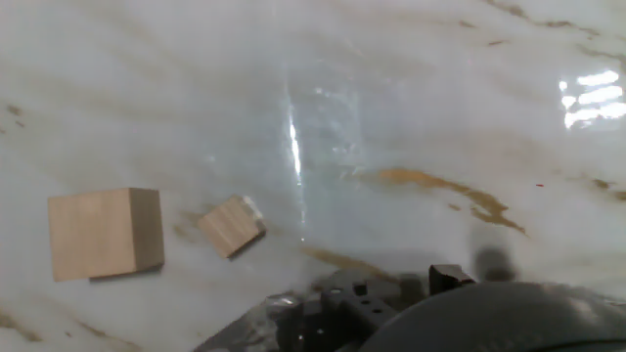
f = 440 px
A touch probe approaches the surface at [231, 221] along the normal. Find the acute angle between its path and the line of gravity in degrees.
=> about 3°
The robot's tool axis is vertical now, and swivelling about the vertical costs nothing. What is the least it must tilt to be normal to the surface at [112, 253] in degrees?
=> about 1°
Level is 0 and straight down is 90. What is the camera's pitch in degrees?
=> about 87°
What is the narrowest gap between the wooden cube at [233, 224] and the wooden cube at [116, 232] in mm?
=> about 31 millimetres
